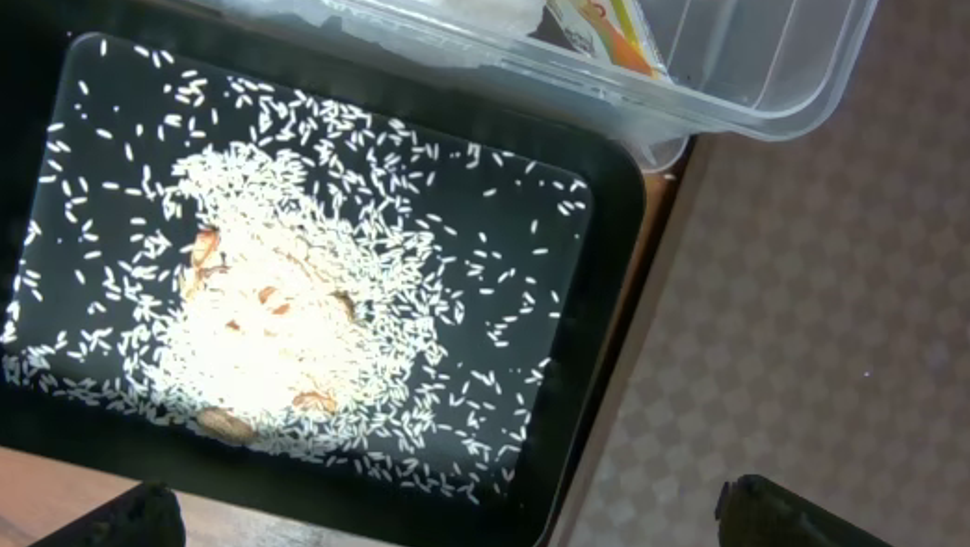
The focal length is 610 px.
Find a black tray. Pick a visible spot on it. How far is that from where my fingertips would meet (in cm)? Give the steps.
Where the fingertips would meet: at (440, 511), depth: about 9.5 cm
Black tray: at (43, 10), depth: about 24.4 cm
Ahead = object depth - fingertip depth = 24.4 - 9.5 = 14.9 cm
Right of the fingertips: about -16.4 cm
Down from the fingertips: about -15.1 cm
Total distance = sqrt(ahead^2 + right^2 + down^2) = sqrt(14.9^2 + (-16.4)^2 + (-15.1)^2) = 26.8 cm
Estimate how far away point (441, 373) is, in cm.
29.0
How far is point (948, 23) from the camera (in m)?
0.285
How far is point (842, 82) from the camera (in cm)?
18.1
